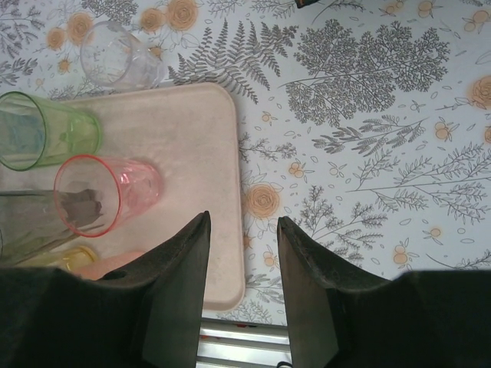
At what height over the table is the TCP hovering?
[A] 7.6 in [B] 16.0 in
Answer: A
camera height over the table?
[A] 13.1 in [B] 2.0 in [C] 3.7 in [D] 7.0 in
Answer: A
